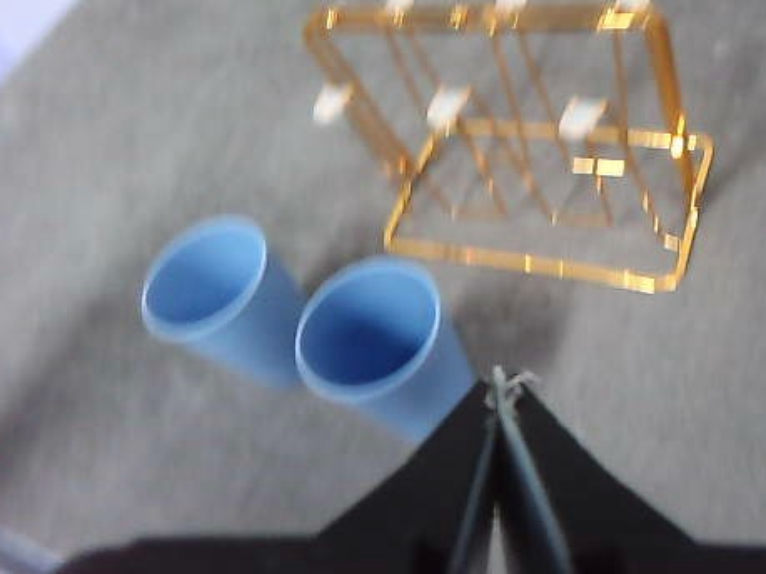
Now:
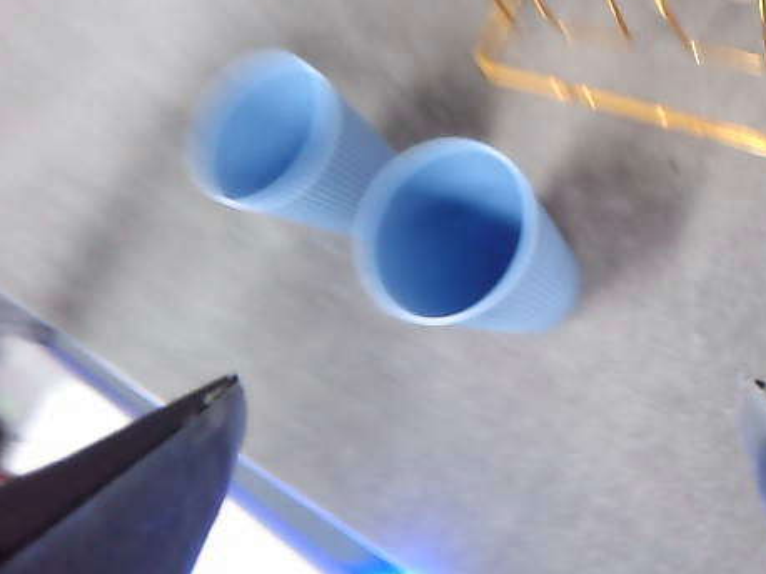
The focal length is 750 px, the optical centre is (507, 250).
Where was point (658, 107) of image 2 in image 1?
[527, 256]
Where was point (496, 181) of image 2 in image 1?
[408, 297]
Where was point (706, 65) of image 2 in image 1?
[565, 227]
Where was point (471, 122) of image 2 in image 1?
hidden
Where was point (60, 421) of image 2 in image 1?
out of view
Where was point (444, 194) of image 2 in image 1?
[365, 313]
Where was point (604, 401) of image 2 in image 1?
hidden
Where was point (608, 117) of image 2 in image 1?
[493, 269]
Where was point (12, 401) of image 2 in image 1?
out of view
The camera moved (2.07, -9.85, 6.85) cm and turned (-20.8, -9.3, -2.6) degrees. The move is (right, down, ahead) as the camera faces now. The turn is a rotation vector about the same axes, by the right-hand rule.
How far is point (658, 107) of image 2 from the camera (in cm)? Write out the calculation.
In image 1: (527, 256)
Lens distortion: small
Without the rotation = (527, 256) rotated by (20.8, 9.3, 2.6) degrees = (664, -27)
Disparity in y = -27 − 107 = -134 px
Pixels from centre = -27 − 250 = -277 px
Depth = (focal length × move down − pixels from centre × move ahead) / disparity = (750 × (-9.85) − (-277) × 6.85) / (-134) = (-7387.5 − (-1897.45)) / (-134) = -5490.05 / (-134) = 41.0 cm
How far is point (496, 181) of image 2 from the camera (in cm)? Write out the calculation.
In image 1: (408, 297)
Lens distortion: small
Without the rotation = (408, 297) rotated by (20.8, 9.3, 2.6) degrees = (534, 16)
Disparity in y = 16 − 181 = -165 px
Pixels from centre = 16 − 250 = -234 px
Depth = (focal length × move down − pixels from centre × move ahead) / disparity = (750 × (-9.85) − (-234) × 6.85) / (-165) = (-7387.5 − (-1602.9)) / (-165) = -5784.6 / (-165) = 35.1 cm
